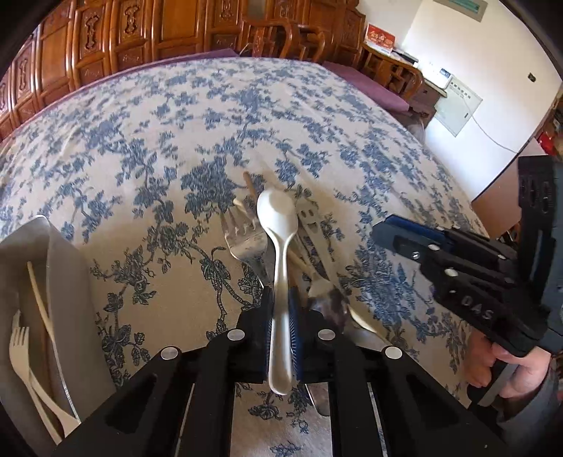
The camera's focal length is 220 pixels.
Q: what depth is the spot at [274, 276] at
Report lengths in centimetres.
A: 15.0 centimetres.
Q: Compute the depth of the spot at [282, 416] in camera coordinates. Report lengths in centimetres.
A: 10.5 centimetres.
Q: Estimate depth: the spot at [305, 409]. Report lengths in centimetres.
A: 11.0 centimetres.
Q: Of the spot at [306, 227] and the spot at [412, 186], is the latter farther from the camera? Write 1 for yes and 0 for no.
A: 1
Q: What's the distance to the spot at [220, 330] from the camera position, in centimetres?
A: 12.7 centimetres.
Q: Need depth of the spot at [392, 107] from the camera. Report lengths in centimetres.
A: 80.1 centimetres.
Q: How far is the spot at [282, 416] from the spot at [412, 186], in centimetres?
A: 30.4 centimetres.
Q: How far would I have to move to get from the spot at [274, 276] to the spot at [220, 330] in a straight line, in centimetres?
A: 5.3 centimetres.
